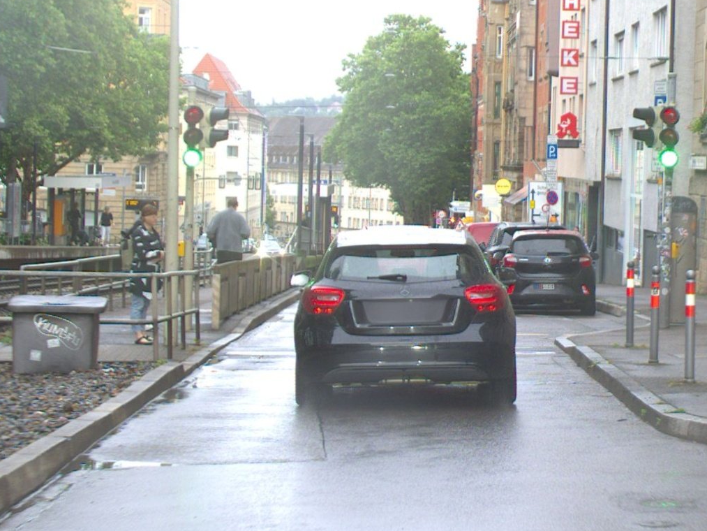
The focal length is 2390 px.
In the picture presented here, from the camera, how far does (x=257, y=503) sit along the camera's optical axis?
13.0m

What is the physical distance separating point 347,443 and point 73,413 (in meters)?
2.08

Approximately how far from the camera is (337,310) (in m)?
18.3

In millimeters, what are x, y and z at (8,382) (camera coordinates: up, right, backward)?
(-1060, -3140, -21941)

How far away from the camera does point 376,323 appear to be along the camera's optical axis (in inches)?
716

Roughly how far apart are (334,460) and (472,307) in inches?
127

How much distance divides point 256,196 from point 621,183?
35.4m

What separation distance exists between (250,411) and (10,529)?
22.6 ft

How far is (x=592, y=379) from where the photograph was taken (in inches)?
887

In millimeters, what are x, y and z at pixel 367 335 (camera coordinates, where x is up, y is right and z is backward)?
(-527, 107, -18292)

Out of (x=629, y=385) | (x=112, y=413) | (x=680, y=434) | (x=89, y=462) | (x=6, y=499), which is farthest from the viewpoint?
(x=629, y=385)

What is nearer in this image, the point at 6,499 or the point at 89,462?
the point at 6,499

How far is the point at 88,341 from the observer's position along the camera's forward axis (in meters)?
21.5

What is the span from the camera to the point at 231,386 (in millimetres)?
22045

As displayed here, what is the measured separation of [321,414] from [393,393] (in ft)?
1.93

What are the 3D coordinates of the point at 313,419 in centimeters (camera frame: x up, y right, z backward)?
(-117, -31, -1840)

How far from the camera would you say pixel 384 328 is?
18.1 m

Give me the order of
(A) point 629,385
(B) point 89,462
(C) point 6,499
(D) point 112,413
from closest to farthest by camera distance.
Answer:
(C) point 6,499, (B) point 89,462, (D) point 112,413, (A) point 629,385

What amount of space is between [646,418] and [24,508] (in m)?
7.16

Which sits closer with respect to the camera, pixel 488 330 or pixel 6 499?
pixel 6 499

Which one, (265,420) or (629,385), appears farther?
(629,385)

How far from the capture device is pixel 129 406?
60.7 ft

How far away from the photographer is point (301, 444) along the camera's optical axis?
16388 millimetres
